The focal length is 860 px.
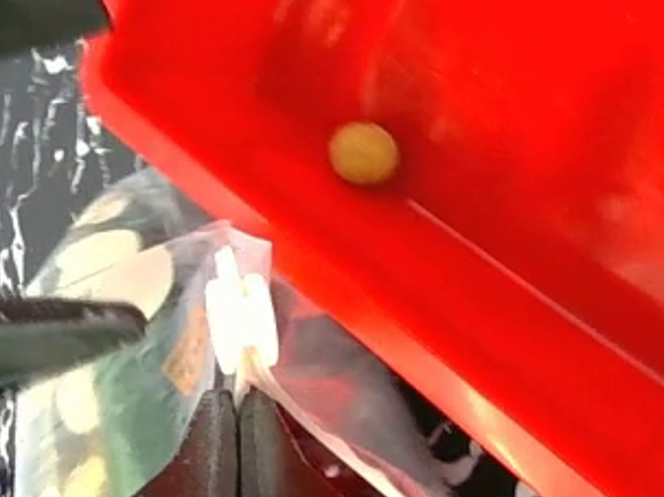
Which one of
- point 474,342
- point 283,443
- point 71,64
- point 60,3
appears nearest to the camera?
point 283,443

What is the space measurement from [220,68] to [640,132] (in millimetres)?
162

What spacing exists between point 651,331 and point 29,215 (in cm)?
34.1

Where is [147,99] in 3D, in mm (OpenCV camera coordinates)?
(-68, -54, 312)

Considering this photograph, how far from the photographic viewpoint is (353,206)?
302 millimetres

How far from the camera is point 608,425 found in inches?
9.44

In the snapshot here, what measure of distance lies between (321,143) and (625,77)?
0.12m

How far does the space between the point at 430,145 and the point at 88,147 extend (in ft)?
0.67

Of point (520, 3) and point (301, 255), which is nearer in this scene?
point (301, 255)

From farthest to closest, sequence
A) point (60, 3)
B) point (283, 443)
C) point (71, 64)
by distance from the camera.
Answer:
point (71, 64), point (60, 3), point (283, 443)

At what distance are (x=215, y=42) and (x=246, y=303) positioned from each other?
219 mm

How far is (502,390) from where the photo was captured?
234 millimetres

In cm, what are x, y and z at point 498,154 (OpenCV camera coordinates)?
(5.6, -3.2, 30.2)

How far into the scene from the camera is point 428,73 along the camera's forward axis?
317 millimetres

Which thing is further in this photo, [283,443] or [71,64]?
[71,64]

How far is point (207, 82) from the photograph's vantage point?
346mm

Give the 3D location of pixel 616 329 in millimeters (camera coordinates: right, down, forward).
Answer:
(90, 26, 281)

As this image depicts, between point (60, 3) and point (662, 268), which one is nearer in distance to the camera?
point (60, 3)

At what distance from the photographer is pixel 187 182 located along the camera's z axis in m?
0.29

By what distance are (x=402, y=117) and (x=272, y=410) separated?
21.3 centimetres

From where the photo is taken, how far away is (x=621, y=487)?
0.22 meters

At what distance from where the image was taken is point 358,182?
316mm

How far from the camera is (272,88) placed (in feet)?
1.18
